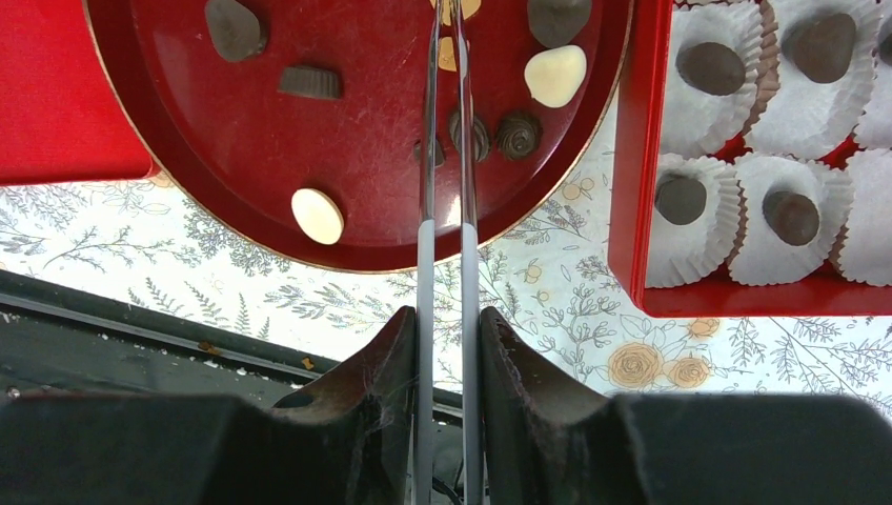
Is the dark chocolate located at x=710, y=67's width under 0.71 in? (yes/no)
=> no
